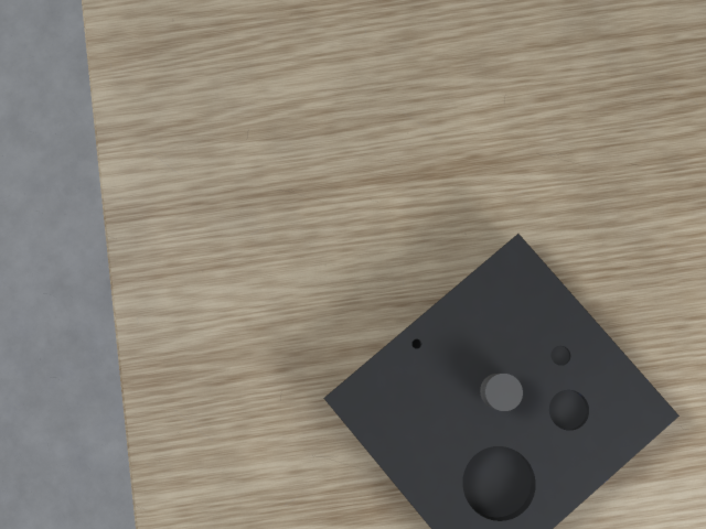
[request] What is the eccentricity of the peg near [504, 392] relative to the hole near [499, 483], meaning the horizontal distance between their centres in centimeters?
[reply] Approx. 5.6 centimetres.
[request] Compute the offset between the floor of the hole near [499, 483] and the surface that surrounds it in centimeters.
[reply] Approx. 1.3 centimetres.
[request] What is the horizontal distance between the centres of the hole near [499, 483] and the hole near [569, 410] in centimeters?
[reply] Approx. 6.3 centimetres.
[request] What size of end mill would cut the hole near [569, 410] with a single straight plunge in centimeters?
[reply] Approx. 2.5 centimetres.
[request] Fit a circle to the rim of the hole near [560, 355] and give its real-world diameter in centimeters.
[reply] Approx. 1.2 centimetres.
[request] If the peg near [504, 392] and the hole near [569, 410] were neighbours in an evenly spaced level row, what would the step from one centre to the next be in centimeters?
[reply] Approx. 4.5 centimetres.
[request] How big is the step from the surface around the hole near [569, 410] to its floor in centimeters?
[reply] Approx. 0.7 centimetres.
